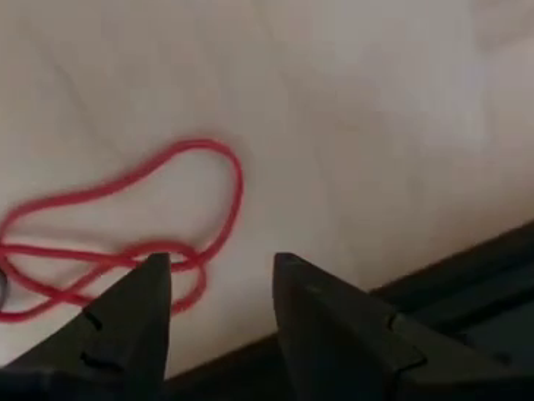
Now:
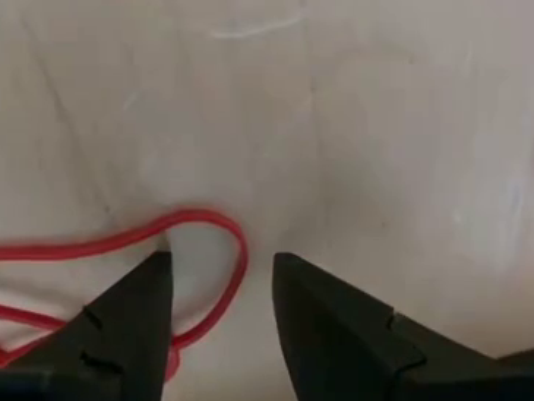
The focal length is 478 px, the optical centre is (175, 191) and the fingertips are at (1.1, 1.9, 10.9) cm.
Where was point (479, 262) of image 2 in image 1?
[456, 144]
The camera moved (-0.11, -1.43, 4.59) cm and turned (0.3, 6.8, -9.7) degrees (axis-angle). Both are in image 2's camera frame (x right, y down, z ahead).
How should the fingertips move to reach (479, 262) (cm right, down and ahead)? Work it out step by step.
In image 1: (456, 144)
Lens distortion: small
Without the rotation = (456, 144) rotated by (-0.3, -6.8, 9.7) degrees = (388, 190)
Shift in x = 388 - 479 = -91 px
Pixels from centre = 388 - 175 = 213 px
Depth = (focal length * move right - pixels from centre * move ahead) / shift = (478 * (-0.11) - 213 * 4.59) / (-91) = (-52.58 - 977.67) / (-91) = -1030.25 / (-91) = 11.3 cm
Right of the camera = (x - centre x) * depth / focal length = (479 - 175) * 11.3 / 478 = 7.2 cm
Down from the camera = (y - centre y) * depth / focal length = (262 - 191) * 11.3 / 478 = 1.7 cm
Offset = (right, down, depth) - fingertips = (7.2, 1.7, 11.3) - (1.1, 1.9, 10.9) = (6.1, -0.2, 0.4) cm
Would closing now pinch that exact spot? no
